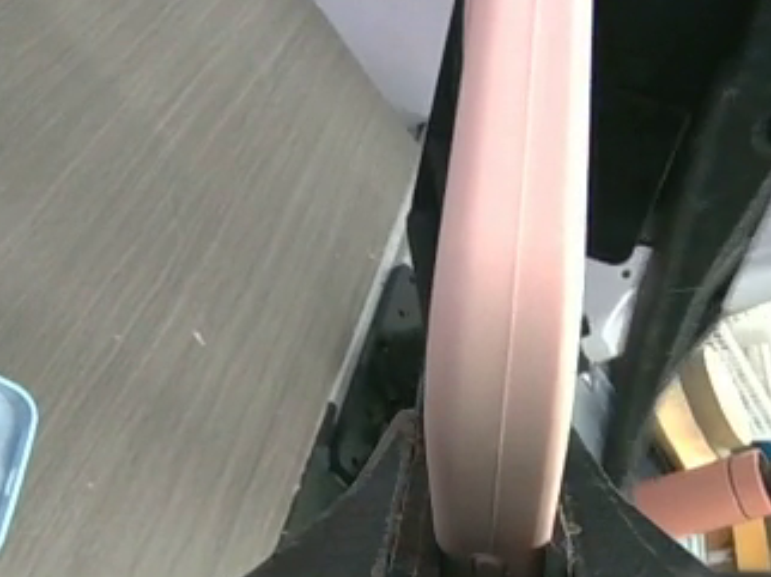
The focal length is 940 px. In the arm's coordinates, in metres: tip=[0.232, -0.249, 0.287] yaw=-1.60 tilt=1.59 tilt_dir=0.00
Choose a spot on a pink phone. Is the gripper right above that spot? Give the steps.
Pink phone: pixel (506, 310)
Going straight down, the gripper lands: left of the image
Gap right in the image ≈ -0.054 m, after correcting for the viewing angle (in raw pixels, the point is right of the landing spot)
Gap up in the image ≈ -0.035 m
Image right, in the arm's axes = (cos(yaw), sin(yaw)) = (cos(-1.60), sin(-1.60)) = (-0.029, -1.000)
Image up, in the arm's axes = (-sin(yaw), cos(yaw)) = (1.000, -0.029)
Move = gap right · image right + gap up · image up = -0.054 · (-0.029, -1.000) + (-0.035) · (1.000, -0.029) = (-0.033, 0.055) m
Goal = tip + move = (0.232, -0.249) + (-0.033, 0.055) = (0.199, -0.194) m
Distance to move = √((-0.033)² + 0.055²) = 0.064 m
Lined up (within 0.02 m)? 0.064 ≥ 0.02, so no
